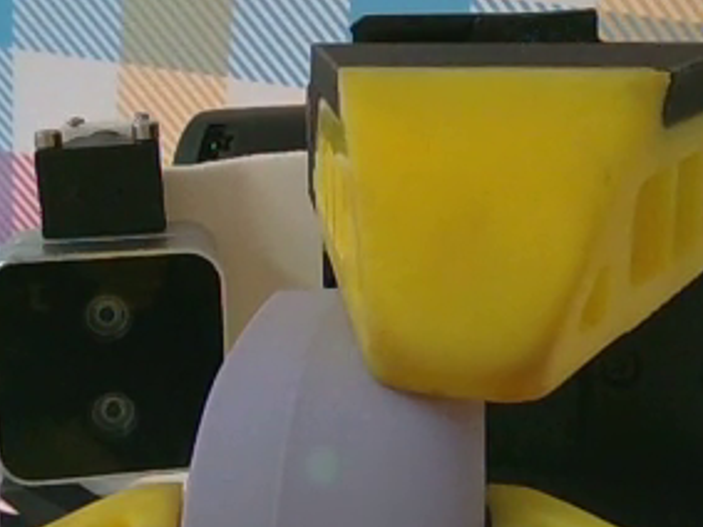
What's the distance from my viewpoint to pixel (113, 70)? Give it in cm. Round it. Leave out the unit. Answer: 75
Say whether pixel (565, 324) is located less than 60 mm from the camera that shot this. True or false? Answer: False.
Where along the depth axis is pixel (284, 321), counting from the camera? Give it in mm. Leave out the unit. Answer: 99
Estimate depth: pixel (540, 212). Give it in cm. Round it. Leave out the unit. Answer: 9
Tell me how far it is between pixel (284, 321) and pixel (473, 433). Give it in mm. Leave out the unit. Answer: 22
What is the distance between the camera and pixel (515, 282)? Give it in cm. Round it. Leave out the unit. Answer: 9
